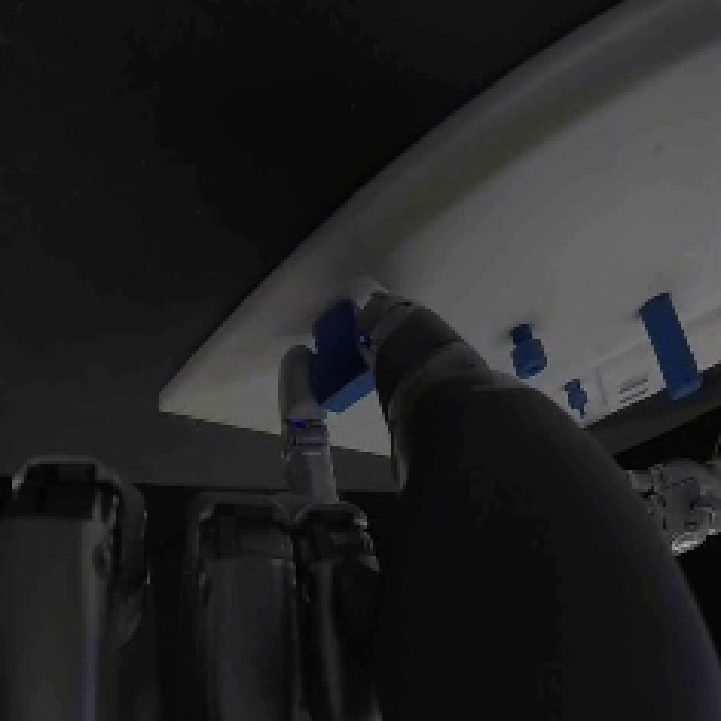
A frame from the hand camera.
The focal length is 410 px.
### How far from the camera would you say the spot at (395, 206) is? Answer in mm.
108 millimetres

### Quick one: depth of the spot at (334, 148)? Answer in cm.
10.7 centimetres

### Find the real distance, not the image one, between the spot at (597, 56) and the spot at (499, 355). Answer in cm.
11.4 centimetres

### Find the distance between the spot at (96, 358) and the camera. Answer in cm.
14.5 centimetres

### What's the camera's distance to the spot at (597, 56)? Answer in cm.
8.1 centimetres

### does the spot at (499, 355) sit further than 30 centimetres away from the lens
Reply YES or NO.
NO

